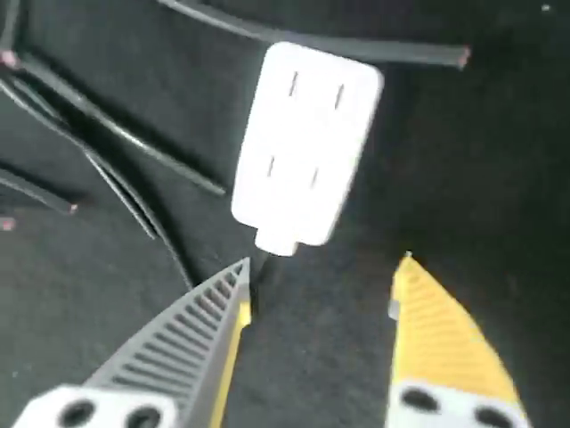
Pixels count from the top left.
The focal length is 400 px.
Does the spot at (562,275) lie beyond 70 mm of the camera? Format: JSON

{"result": true}

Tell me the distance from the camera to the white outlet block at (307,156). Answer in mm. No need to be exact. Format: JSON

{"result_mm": 120}

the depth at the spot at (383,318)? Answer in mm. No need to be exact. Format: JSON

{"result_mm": 135}

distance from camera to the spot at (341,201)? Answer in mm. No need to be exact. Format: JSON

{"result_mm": 122}

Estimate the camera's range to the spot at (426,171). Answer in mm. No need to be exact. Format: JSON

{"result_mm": 121}

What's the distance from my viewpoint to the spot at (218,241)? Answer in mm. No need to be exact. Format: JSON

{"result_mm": 141}

